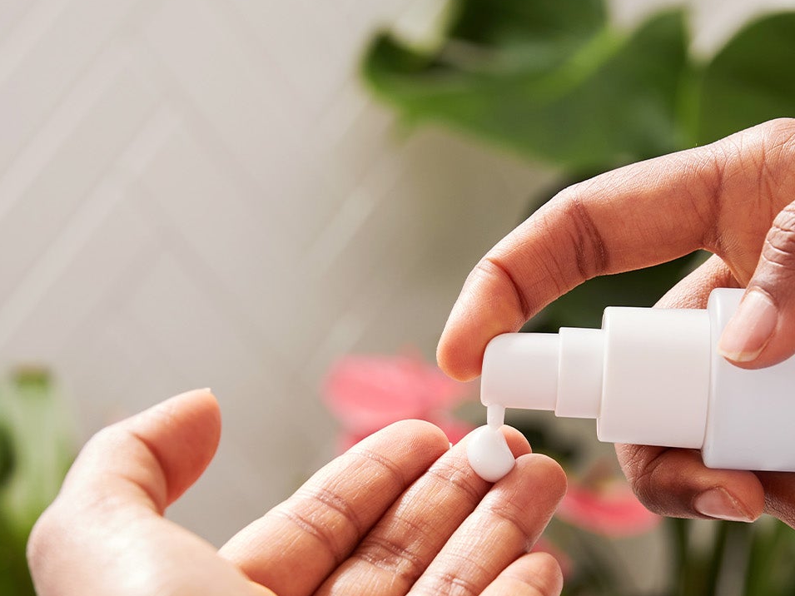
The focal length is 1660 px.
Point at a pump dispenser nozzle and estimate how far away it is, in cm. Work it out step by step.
Position in the image: (612, 374)
Opposite edges: (481, 369), (706, 379)
Apparent span = √((706 − 481)² + (379 − 369)²) = 225 px
True span ≈ 5.0 cm
Depth = focal length × true span / apparent span = 1660 × 5.0 / 225 = 36.9 cm
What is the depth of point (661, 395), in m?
0.368
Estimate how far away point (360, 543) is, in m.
0.410
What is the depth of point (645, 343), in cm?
36.8
